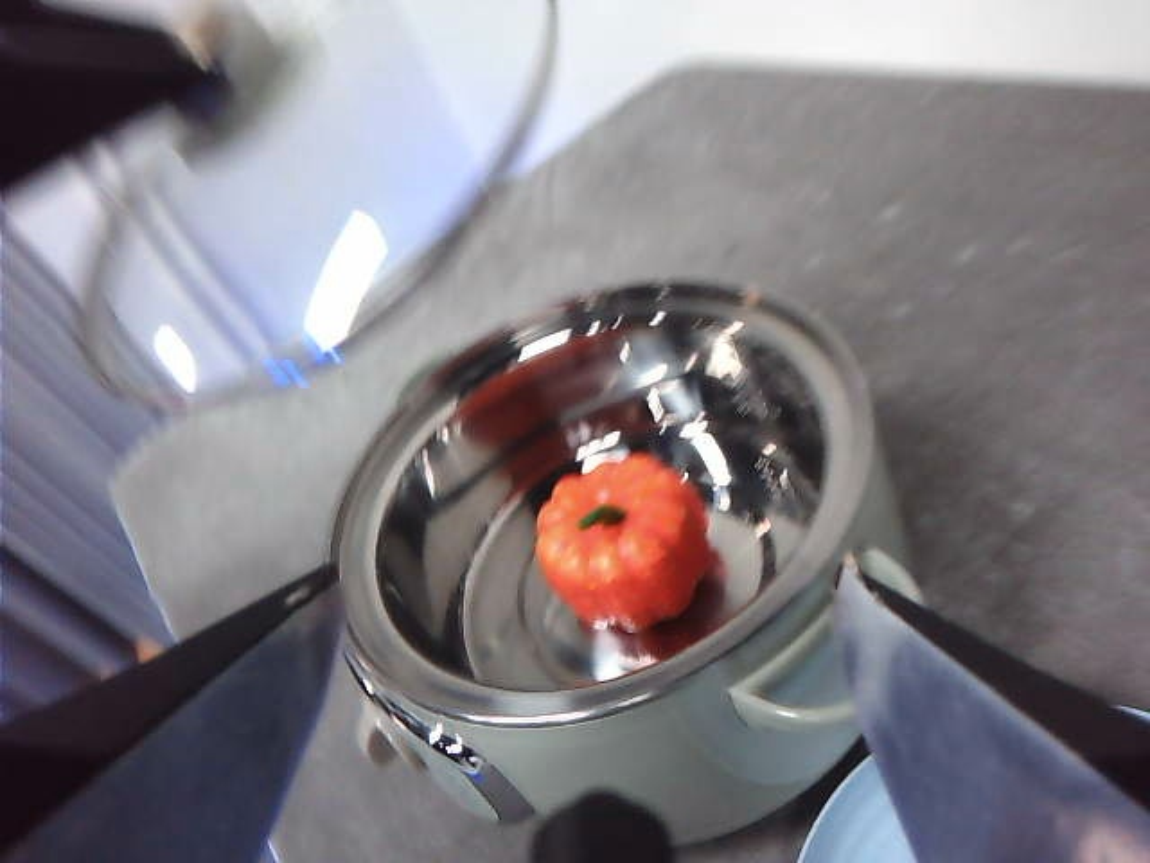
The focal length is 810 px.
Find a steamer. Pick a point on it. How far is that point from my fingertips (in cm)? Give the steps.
Where the fingertips would meet: pixel (588, 585), depth ≈ 13.4 cm
Steamer: pixel (620, 765), depth ≈ 27.7 cm
Forward = object depth - fingertip depth = 27.7 - 13.4 = 14.3 cm
Right of the fingertips ≈ 1.1 cm
Down from the fingertips ≈ 8.9 cm
Distance = √(forward² + right² + down²) = √(14.3² + 1.1² + 8.9²) = 16.9 cm
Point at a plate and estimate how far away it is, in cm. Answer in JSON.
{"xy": [854, 833], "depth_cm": 32.3}
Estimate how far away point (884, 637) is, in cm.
11.2
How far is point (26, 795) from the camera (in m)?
0.065
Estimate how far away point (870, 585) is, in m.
0.121
